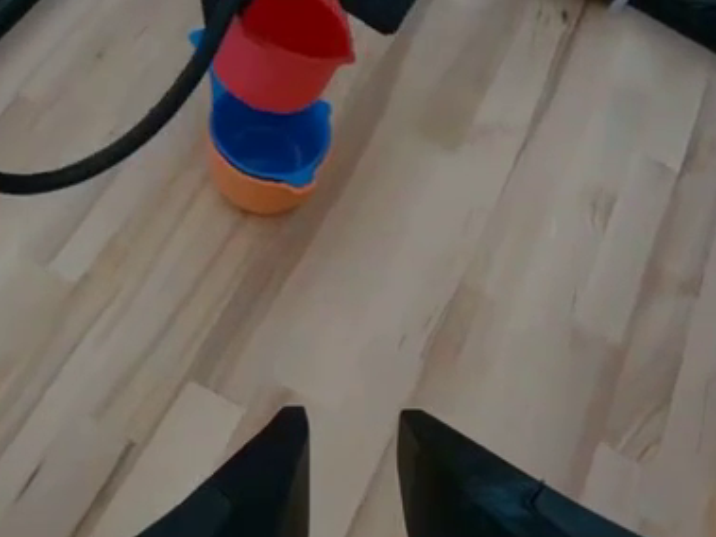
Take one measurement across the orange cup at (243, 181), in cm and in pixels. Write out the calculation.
Real span ≈ 6.7 cm
Endpoints: (209, 167), (298, 204)
Apparent span = √((298 − 209)² + (204 − 167)²) = 96 px
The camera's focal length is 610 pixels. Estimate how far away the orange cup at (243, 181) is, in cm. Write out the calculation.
Distance from the camera = focal length × real span ÷ apparent span = 610 × 6.7 ÷ 96 = 42.6 cm
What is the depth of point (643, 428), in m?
0.450
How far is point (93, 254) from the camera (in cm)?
41.0
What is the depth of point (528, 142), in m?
0.514
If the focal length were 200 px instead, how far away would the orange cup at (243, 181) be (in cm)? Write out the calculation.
Distance from the camera = focal length × real span ÷ apparent span = 200 × 6.7 ÷ 96 = 14.0 cm
